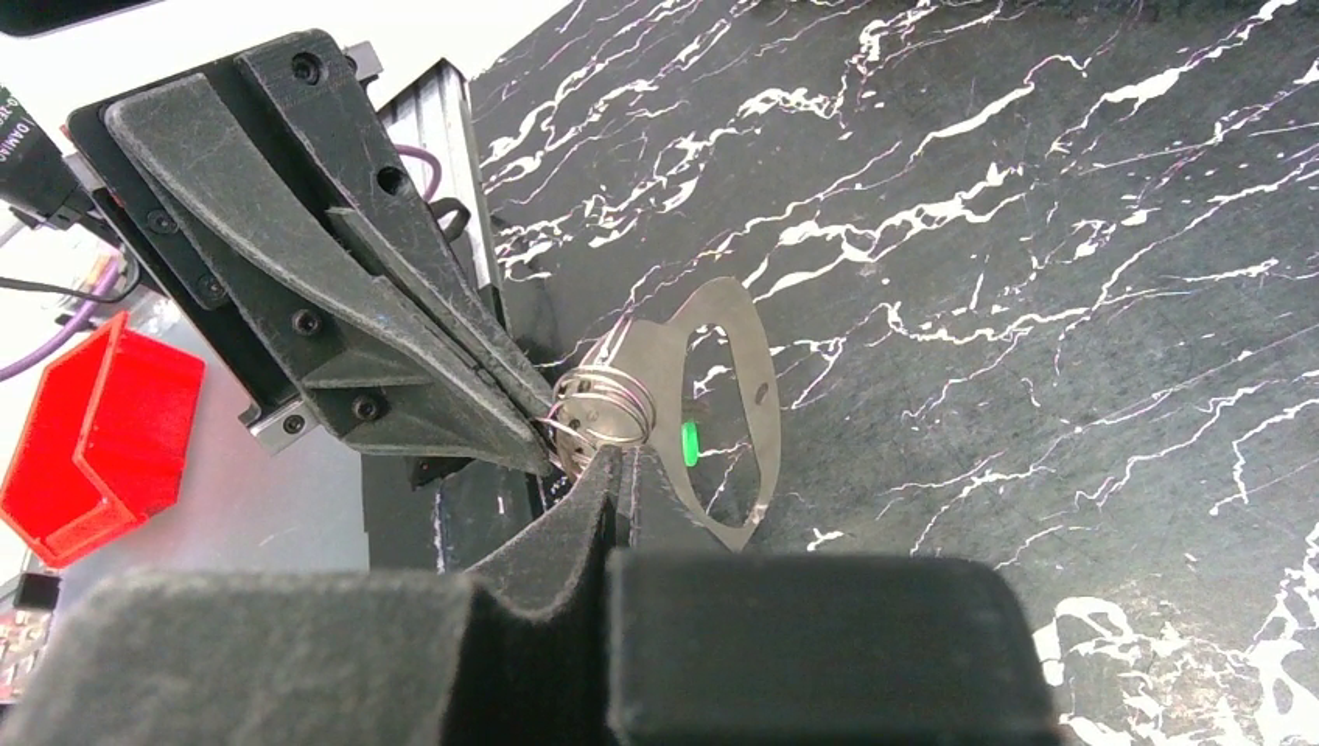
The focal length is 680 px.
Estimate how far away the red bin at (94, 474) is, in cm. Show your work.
Real size ≈ 19.7 cm
Opposite edges: (60, 567), (148, 337)
Size in pixels = √((148 - 60)² + (567 - 337)²) = 246 px
Distance = focal length × real size / size in pixels = 680 × 19.7 / 246 = 54.5 cm
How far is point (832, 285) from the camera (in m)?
0.331
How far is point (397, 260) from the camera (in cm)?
16.3
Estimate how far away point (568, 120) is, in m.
0.498
